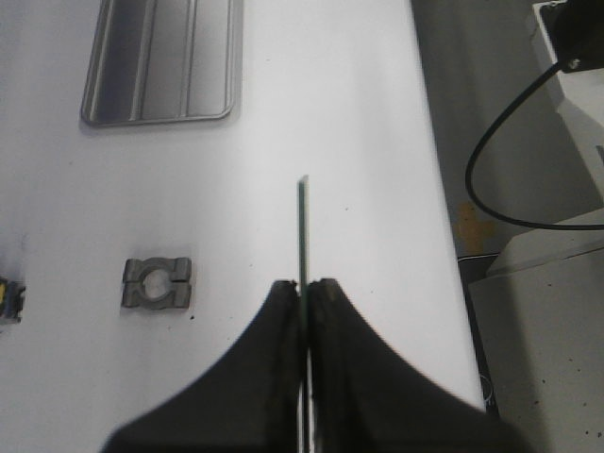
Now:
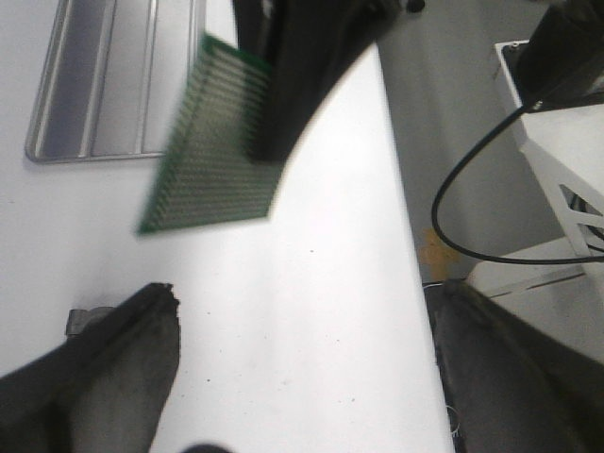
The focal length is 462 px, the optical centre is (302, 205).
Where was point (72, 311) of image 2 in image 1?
[128, 261]
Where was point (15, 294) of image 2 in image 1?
[76, 246]
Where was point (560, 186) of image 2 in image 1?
[597, 148]
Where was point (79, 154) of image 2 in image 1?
[130, 117]
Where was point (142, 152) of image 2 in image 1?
[187, 115]
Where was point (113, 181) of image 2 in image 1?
[161, 144]
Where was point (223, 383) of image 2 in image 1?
hidden
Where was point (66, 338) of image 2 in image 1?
[124, 284]
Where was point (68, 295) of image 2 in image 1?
[124, 247]
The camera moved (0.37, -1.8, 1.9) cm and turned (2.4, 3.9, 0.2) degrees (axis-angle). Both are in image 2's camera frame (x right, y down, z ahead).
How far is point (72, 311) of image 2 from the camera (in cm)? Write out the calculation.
Same point in image 1: (128, 261)
Lens distortion: small
Without the rotation = (128, 261) rotated by (-2.4, -3.9, -0.2) degrees = (90, 283)
Shift in y = 283 − 311 = -28 px
Pixels from centre = 283 − 205 = 78 px
Depth = (focal length × move down − pixels from centre × move ahead) / shift = (462 × (-1.8) − 78 × 1.9) / (-28) = (-831.6 − 148.2) / (-28) = -979.8 / (-28) = 35.0 cm
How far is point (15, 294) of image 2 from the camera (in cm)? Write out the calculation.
Same point in image 1: (76, 246)
Lens distortion: small
Without the rotation = (76, 246) rotated by (-2.4, -3.9, -0.2) degrees = (35, 268)
Shift in y = 268 − 294 = -26 px
Pixels from centre = 268 − 205 = 63 px
Depth = (focal length × move down − pixels from centre × move ahead) / shift = (462 × (-1.8) − 63 × 1.9) / (-26) = (-831.6 − 119.7) / (-26) = -951.3 / (-26) = 36.6 cm
